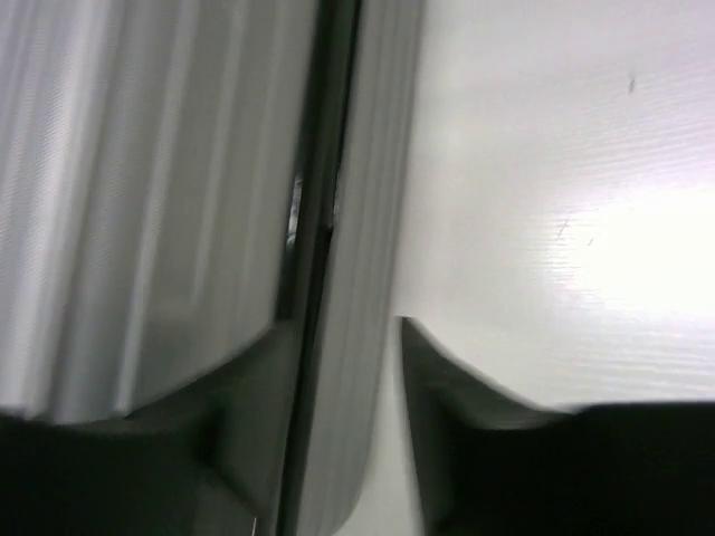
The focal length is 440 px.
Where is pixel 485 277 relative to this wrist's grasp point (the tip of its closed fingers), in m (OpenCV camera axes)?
(0.086, -0.015, 0.136)

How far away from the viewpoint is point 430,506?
0.236 ft

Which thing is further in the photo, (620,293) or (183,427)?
(620,293)

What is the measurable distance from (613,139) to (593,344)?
0.126 m

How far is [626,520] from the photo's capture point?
0.029 meters

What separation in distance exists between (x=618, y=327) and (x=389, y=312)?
0.138 metres

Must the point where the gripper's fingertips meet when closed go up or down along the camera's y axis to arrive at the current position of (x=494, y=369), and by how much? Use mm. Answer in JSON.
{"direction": "down", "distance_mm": 41}

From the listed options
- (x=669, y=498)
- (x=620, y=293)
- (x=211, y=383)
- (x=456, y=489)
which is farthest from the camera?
(x=620, y=293)

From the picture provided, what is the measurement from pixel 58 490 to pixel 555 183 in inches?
11.52

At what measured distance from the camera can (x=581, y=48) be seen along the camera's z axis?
0.288 m

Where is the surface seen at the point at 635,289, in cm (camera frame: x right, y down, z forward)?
(15.2, 1.0, 24.2)

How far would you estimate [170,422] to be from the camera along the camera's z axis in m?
0.066

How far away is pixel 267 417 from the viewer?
103 mm

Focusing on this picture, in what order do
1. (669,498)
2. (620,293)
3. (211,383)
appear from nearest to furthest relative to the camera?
(669,498) → (211,383) → (620,293)

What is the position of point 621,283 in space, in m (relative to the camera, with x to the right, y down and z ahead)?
(0.147, 0.007, 0.246)

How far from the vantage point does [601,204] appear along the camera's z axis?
0.860 ft

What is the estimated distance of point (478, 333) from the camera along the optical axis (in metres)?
0.278

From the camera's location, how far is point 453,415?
71 mm

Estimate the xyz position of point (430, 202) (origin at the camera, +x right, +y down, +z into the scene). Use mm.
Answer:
(50, -49, 314)

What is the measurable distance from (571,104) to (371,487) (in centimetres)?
28.4

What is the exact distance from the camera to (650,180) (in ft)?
0.827

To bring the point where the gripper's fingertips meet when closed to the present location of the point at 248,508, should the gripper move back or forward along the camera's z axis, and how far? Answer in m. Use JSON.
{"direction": "back", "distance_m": 0.060}

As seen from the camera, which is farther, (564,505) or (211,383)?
(211,383)

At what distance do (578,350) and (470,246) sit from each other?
0.299 ft

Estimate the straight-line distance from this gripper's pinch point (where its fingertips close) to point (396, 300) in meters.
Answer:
0.164

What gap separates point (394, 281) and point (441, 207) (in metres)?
0.062

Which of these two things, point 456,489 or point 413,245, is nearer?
point 456,489
